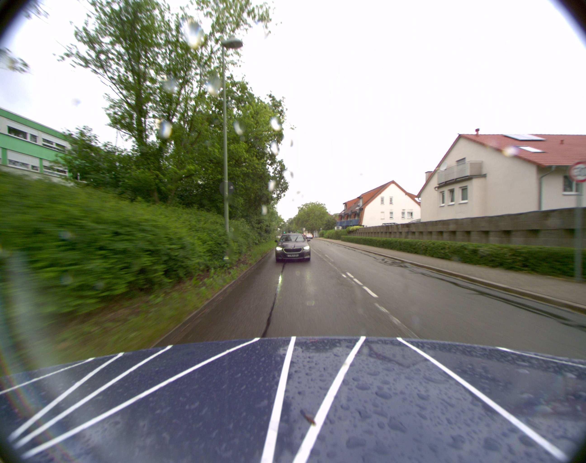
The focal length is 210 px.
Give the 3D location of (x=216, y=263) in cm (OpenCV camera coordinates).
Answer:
(-280, 105, 741)

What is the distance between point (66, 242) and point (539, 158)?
22.9m

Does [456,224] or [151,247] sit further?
[456,224]

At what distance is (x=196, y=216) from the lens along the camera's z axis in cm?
1003

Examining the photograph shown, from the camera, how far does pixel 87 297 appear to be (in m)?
3.04

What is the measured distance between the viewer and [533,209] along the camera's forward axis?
13.1m

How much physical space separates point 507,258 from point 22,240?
39.5ft

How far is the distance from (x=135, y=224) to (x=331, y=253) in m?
13.2

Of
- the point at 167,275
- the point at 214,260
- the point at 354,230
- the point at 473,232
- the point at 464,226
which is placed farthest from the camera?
the point at 354,230

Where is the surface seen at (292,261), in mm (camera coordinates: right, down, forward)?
(-119, 1559, 11857)

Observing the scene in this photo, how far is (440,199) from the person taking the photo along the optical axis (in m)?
19.4

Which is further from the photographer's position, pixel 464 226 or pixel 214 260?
pixel 464 226

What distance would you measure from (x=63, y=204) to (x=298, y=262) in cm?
884

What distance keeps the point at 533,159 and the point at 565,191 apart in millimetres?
2895

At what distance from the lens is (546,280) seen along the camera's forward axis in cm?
618

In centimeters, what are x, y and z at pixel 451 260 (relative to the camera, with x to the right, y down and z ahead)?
(751, 126, 982)

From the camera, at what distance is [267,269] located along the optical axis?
941cm

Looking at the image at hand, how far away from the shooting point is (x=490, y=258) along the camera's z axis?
7.84 m

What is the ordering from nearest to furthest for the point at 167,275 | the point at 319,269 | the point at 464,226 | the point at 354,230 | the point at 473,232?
the point at 167,275, the point at 319,269, the point at 473,232, the point at 464,226, the point at 354,230

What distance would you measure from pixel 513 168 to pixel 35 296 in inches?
876

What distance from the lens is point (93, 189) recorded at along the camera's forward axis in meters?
9.64

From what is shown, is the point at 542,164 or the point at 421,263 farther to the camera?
the point at 542,164

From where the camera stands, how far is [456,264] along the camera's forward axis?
31.0ft
